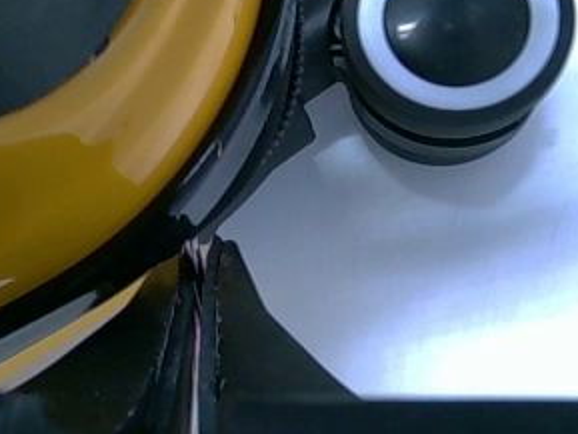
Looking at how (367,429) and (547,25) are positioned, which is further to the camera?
(547,25)

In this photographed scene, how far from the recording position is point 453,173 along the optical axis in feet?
0.72

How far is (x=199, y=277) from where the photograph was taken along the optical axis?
12.9 centimetres

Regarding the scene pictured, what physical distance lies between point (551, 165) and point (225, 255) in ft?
0.39

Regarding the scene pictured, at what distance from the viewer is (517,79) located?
17.6 centimetres

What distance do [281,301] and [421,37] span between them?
82 mm

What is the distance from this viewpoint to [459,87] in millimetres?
178

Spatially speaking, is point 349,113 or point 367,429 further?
point 349,113

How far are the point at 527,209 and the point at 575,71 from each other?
0.04m

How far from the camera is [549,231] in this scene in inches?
8.39

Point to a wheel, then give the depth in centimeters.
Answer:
[459, 33], 18.1 centimeters

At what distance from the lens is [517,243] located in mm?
214

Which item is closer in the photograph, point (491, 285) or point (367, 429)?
point (367, 429)

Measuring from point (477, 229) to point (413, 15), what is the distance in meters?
0.06

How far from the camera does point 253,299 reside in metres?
0.11

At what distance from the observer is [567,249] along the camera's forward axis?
0.693 feet

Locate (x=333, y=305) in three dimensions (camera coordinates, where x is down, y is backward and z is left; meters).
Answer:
(0.024, -0.218, -0.012)

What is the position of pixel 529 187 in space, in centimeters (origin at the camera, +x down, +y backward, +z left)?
(-0.8, -21.7, -6.5)
